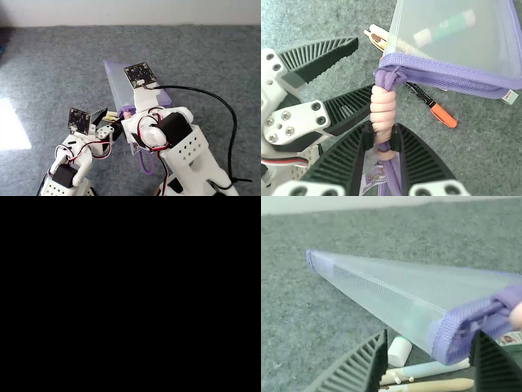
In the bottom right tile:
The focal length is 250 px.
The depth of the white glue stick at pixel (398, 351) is 0.235 m.
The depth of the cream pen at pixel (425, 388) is 0.219 m.
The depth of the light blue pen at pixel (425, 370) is 0.231 m.
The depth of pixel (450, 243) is 0.408 m.
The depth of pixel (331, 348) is 0.251 m.
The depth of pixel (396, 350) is 0.236 m.
